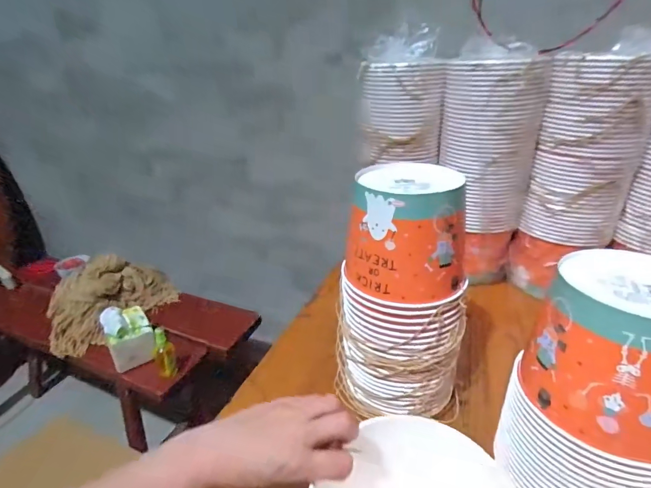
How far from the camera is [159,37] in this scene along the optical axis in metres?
0.804

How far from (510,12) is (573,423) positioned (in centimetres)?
79.1

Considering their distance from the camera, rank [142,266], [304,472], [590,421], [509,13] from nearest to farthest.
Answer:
[304,472] < [590,421] < [509,13] < [142,266]

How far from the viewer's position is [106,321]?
0.892 meters

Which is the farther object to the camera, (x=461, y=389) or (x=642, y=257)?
(x=461, y=389)

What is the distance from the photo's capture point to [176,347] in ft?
3.058

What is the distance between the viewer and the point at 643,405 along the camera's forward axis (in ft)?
1.011

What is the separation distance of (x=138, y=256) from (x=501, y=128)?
1000 mm

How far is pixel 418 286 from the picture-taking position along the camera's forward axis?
16.97 inches

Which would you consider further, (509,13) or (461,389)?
(509,13)

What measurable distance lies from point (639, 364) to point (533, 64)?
0.507 metres

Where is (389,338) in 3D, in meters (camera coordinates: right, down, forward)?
(0.083, 0.121, 0.484)

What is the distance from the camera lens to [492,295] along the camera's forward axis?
775 mm

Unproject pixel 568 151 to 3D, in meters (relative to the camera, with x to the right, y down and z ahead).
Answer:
(0.420, -0.160, 0.651)

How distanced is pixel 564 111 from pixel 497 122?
0.104 metres

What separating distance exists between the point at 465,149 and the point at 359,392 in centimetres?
47.8

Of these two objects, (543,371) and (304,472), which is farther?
(543,371)

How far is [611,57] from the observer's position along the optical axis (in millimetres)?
573

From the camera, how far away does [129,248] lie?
108.6cm

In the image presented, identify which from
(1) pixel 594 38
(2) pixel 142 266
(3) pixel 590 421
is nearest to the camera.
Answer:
(3) pixel 590 421

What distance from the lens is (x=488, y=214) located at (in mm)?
719

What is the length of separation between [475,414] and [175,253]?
945mm

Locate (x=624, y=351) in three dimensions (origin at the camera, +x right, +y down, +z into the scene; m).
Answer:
(0.242, 0.087, 0.305)
